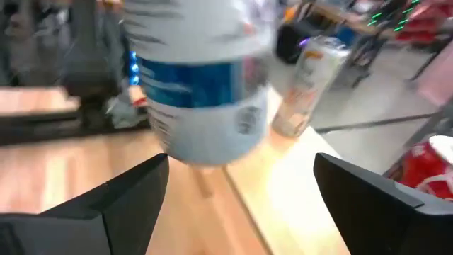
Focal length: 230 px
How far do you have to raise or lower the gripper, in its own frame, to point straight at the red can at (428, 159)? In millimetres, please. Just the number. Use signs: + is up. -46
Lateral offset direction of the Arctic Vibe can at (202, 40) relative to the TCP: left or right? left
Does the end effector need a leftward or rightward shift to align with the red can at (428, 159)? right
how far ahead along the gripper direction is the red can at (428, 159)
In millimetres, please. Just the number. 90
